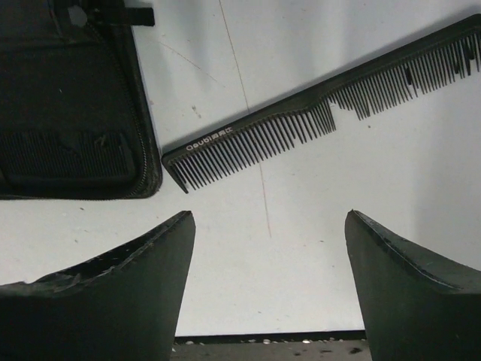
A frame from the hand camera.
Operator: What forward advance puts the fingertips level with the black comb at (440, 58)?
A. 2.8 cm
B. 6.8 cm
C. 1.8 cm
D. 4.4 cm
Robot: B. 6.8 cm
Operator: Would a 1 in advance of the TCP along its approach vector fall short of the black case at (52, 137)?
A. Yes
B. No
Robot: A. Yes
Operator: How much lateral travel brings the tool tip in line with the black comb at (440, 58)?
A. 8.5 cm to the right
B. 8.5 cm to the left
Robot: A. 8.5 cm to the right
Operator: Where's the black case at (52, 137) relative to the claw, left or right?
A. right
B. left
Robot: B. left
